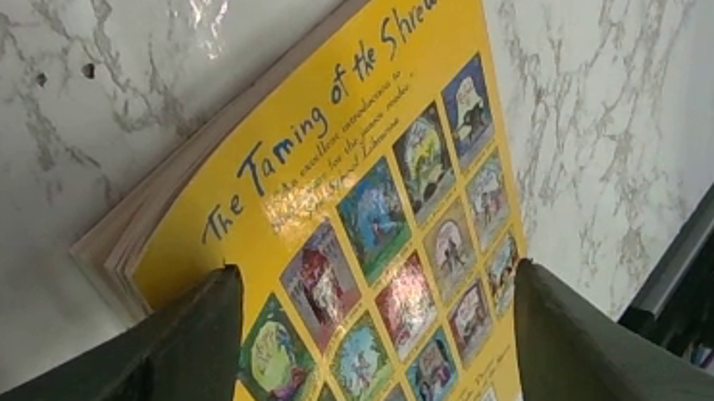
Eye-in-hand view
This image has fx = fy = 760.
Sideways move to line up with the yellow book, please. I need it in inches.
0.3 in left
What distance is the yellow book from the camera at, in inches?
7.3 in
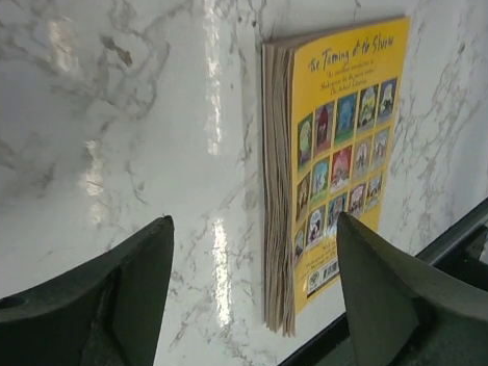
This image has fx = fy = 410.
Sideways move to line up with the yellow book, please. I need it in inches.
1.7 in right
What distance is the yellow book from the camera at, in inches?
9.2 in
